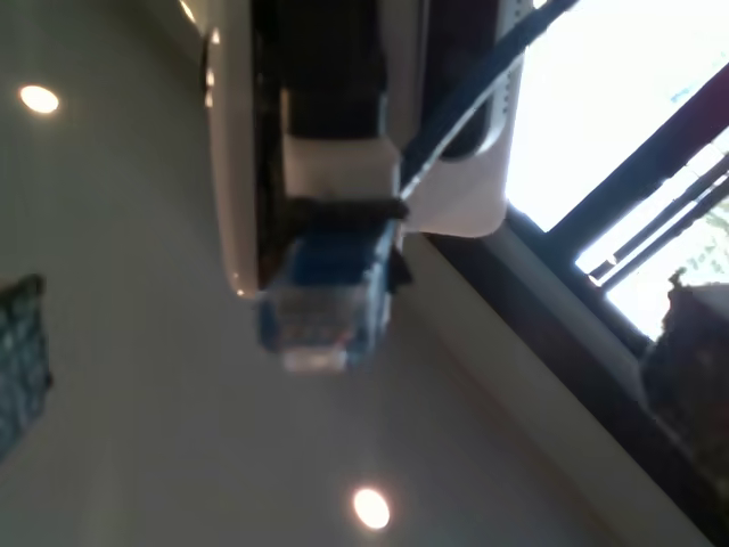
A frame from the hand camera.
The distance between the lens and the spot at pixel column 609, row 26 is 2.74 metres.
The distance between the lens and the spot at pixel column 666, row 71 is 2.74 metres.
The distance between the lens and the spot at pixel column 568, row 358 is 2.79 metres.
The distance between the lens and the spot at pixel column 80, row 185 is 2.14 metres.
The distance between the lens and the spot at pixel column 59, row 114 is 2.26 metres.
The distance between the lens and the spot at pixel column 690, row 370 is 0.11 metres.
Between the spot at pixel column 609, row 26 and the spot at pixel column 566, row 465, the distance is 1.69 metres.
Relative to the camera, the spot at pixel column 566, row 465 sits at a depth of 2.50 metres.
